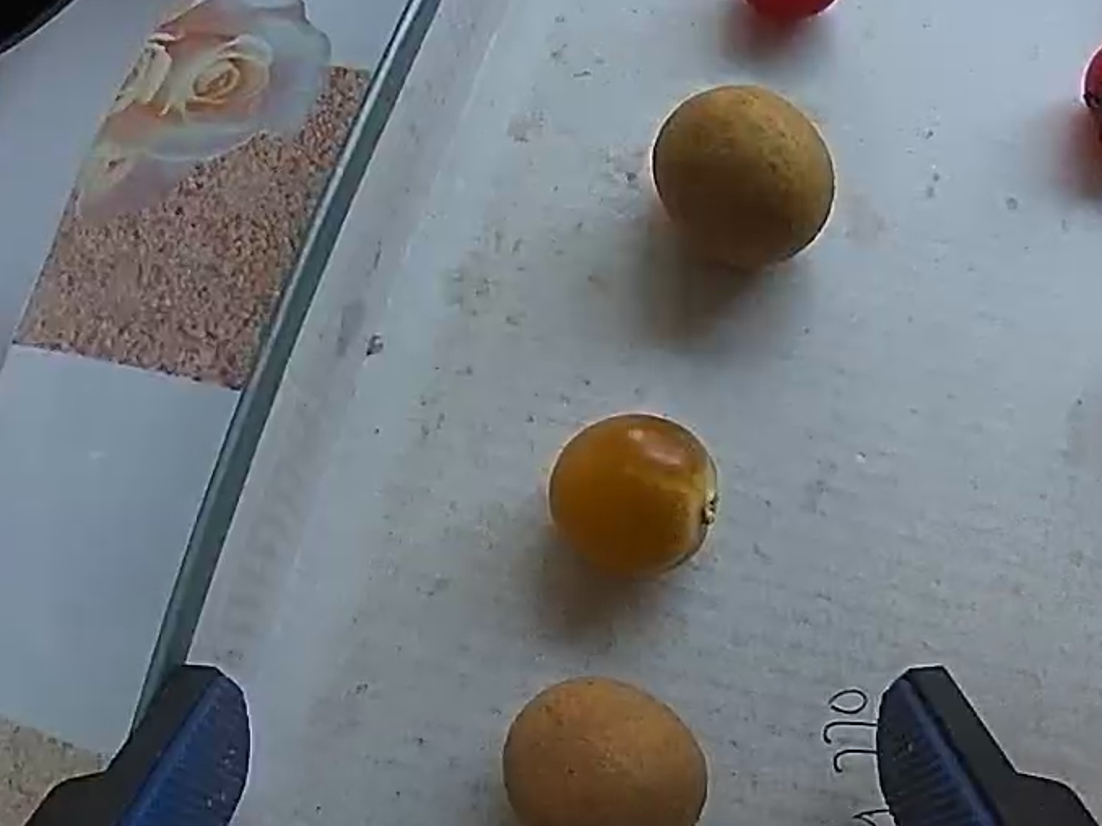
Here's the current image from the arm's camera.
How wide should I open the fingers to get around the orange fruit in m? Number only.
0.022
